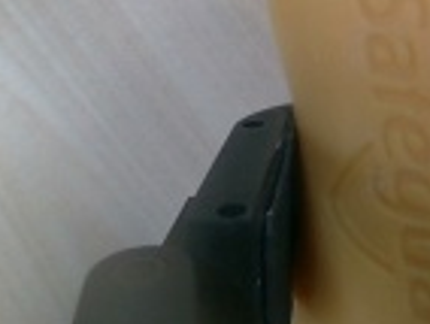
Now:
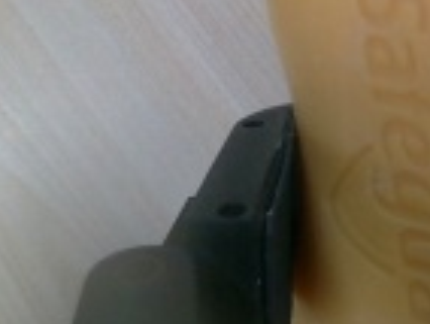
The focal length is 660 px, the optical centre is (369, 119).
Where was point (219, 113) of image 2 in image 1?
hidden
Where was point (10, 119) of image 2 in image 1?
[16, 23]
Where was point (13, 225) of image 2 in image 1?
[17, 163]
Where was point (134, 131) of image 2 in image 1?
[184, 44]
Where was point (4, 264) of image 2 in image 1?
[4, 214]
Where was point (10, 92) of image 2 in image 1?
out of view
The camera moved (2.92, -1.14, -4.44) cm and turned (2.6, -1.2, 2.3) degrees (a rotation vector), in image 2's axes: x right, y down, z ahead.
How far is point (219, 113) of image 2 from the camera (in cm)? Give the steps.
Match in image 1: hidden, so can't triangulate
Estimated depth ≈ 17.9 cm
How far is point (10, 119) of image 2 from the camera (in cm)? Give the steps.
Match in image 1: (16, 23)
Lens distortion: small
Without the rotation = (16, 23) rotated by (-2.6, 1.2, -2.3) degrees = (32, 68)
Shift in y = 68 − 119 = -51 px
Pixels from centre = 68 − 119 = -51 px
Depth = (focal length × move down − pixels from centre × move ahead) ÷ shift = (660 × (-1.14) − (-51) × (-4.44)) ÷ (-51) = (-752.4 − 226.44) ÷ (-51) = -978.84 ÷ (-51) = 19.2 cm
